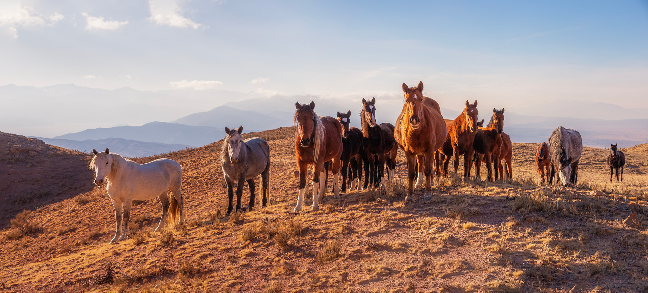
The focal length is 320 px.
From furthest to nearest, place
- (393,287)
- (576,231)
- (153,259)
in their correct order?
(153,259) > (576,231) > (393,287)

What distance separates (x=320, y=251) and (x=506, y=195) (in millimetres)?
4758

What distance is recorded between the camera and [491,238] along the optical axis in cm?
556

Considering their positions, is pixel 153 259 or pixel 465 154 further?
pixel 465 154

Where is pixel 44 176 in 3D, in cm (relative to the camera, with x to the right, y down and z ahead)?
(-1820, 193, 2055)

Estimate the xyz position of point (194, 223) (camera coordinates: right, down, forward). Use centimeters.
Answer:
(-353, 210, 859)

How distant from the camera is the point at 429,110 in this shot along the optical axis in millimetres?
8336

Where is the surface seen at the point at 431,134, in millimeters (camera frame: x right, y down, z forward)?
(2582, -292, 7594)

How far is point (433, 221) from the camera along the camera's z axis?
6.43 m

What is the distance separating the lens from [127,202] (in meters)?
8.66

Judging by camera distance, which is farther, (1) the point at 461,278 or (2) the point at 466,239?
(2) the point at 466,239

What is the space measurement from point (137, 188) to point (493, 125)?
11240 mm

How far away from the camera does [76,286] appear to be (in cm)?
588

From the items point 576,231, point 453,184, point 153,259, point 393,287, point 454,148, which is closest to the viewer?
point 393,287

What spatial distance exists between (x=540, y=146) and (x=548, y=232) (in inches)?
427

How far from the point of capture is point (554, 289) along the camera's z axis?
4113mm

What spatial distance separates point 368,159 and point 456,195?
4.01 meters

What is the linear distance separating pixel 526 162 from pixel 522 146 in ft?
17.9

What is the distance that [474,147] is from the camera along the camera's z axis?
11.5m

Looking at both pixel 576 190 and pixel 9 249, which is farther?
pixel 9 249

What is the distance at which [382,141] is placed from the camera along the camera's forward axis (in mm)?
10367

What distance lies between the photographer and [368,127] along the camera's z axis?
10469 mm

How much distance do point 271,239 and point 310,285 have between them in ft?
6.49
